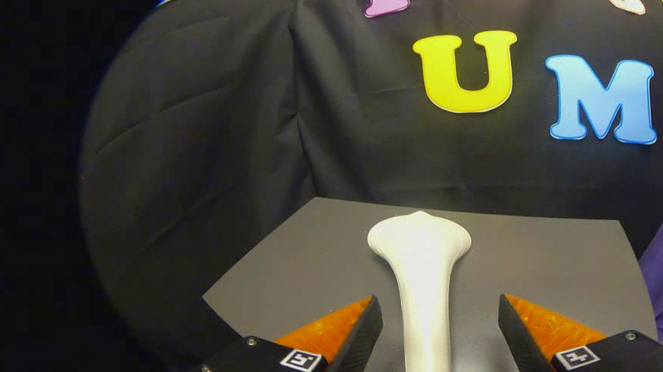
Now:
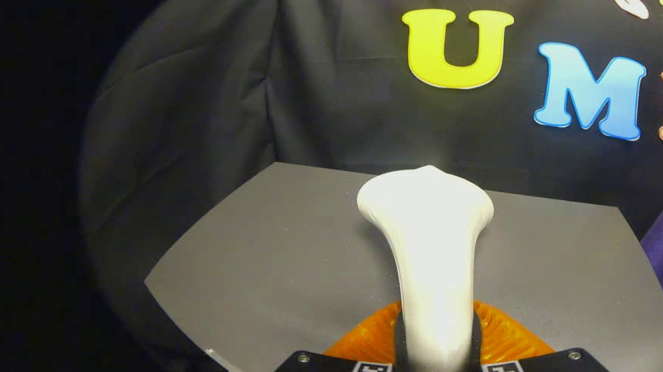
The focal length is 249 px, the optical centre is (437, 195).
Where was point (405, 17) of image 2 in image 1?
[415, 46]
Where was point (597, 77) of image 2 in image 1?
[605, 85]
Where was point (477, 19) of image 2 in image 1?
[482, 41]
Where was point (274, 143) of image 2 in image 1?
[312, 175]
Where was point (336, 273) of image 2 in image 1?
[370, 288]
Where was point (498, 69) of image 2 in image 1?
[510, 89]
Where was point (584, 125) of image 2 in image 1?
[600, 134]
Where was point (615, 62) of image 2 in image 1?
[621, 65]
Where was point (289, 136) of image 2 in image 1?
[325, 168]
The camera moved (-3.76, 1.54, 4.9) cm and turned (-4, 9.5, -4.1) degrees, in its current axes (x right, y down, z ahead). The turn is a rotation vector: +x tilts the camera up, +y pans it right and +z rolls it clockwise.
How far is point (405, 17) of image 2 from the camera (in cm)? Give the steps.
In image 1: (415, 46)
Lens distortion: too large to triangulate
Depth ≈ 52.2 cm
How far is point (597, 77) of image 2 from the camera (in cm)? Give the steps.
In image 1: (605, 85)
Lens distortion: too large to triangulate
Depth ≈ 52.6 cm
